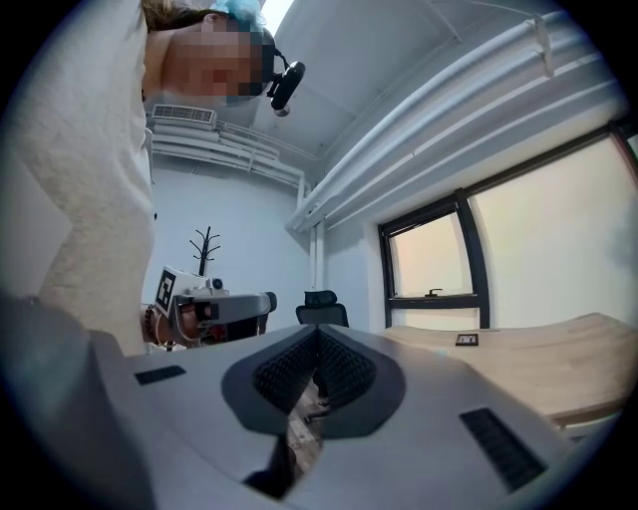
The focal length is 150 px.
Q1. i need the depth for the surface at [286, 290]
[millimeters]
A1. It's 2010 millimeters away.

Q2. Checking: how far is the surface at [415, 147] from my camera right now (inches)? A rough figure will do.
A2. Depth: 31 inches.

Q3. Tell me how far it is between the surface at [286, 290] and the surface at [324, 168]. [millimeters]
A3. About 1918 millimeters apart.

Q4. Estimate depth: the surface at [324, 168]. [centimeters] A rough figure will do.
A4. It's about 217 centimeters away.

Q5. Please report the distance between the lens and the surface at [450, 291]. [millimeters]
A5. Somewhere near 983 millimeters.

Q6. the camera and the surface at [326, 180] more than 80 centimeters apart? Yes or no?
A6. Yes.

